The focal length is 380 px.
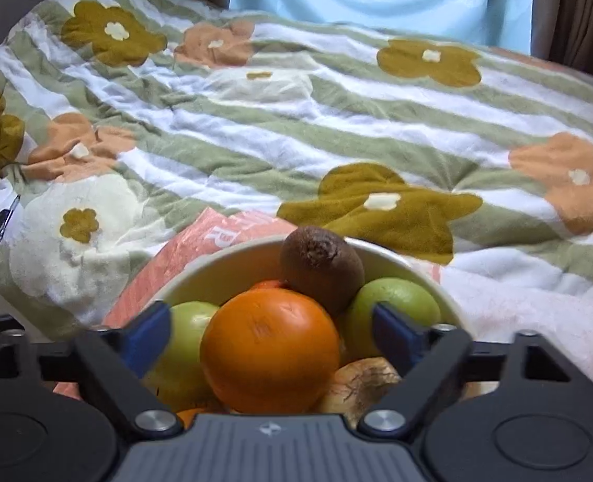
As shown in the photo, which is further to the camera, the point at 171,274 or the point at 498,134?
the point at 498,134

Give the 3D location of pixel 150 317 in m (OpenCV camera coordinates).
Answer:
(-0.046, 0.025, 0.117)

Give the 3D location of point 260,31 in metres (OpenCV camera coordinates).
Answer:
(-0.093, -0.586, 0.981)

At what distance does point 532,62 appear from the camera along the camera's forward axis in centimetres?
89.0

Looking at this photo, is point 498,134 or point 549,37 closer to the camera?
point 498,134

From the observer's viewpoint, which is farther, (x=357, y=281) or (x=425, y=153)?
(x=425, y=153)

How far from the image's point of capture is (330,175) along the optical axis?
2.107 feet

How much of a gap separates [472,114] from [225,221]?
0.644m

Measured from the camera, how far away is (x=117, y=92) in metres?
0.839

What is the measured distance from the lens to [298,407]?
0.133m

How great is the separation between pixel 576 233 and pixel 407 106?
0.423m

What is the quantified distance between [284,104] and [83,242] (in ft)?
1.598

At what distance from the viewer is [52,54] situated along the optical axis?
0.805 metres

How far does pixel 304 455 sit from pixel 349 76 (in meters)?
0.892

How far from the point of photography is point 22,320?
20.20 inches

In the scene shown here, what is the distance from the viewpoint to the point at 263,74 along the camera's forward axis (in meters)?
0.864

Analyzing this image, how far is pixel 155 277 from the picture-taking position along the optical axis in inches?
10.49

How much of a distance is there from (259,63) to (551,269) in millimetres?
799

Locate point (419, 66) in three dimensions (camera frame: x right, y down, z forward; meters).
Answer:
(0.304, -0.416, 0.845)

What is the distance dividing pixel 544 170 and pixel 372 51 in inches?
20.81

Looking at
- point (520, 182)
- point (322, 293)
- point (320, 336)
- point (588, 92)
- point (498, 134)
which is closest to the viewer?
point (320, 336)

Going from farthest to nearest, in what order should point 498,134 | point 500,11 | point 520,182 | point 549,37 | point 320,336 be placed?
point 500,11, point 549,37, point 498,134, point 520,182, point 320,336

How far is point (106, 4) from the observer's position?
0.937 meters
